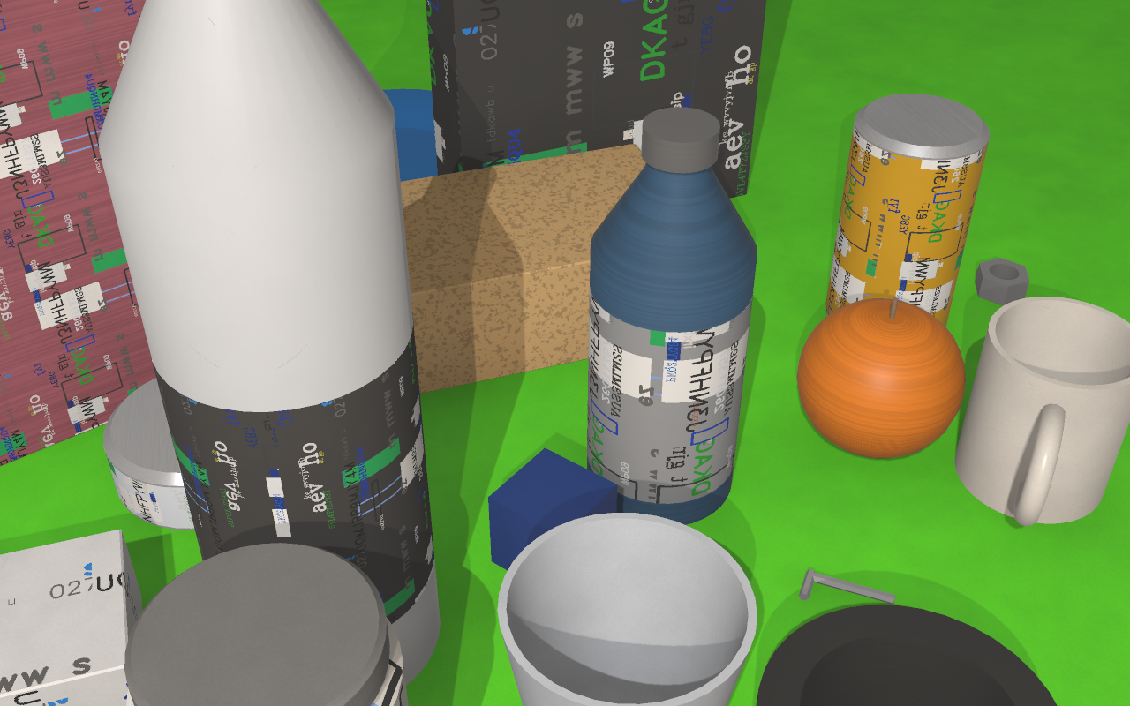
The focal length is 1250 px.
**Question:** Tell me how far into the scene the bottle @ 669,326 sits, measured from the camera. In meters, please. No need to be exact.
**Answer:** 0.50 m.

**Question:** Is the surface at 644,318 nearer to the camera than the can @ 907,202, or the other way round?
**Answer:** Pretty sure it's the surface at 644,318.

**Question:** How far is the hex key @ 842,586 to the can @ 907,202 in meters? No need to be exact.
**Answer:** My estimate is 0.20 m.

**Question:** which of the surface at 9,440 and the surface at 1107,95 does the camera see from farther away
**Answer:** The more distant is the surface at 1107,95.

